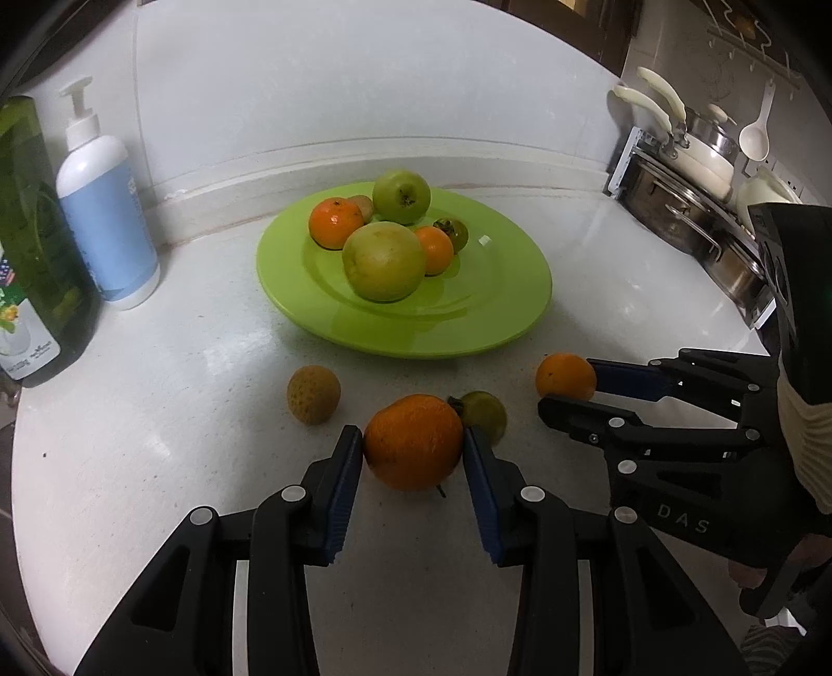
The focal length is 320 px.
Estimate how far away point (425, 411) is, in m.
0.114
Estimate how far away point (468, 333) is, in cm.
18.4
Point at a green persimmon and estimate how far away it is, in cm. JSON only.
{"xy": [484, 415], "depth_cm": 13.9}
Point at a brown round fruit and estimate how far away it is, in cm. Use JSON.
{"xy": [314, 394], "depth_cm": 13.9}
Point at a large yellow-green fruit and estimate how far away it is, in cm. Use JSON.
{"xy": [384, 262], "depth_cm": 17.4}
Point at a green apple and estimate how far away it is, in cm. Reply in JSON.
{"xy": [401, 197], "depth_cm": 24.1}
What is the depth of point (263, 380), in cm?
16.3
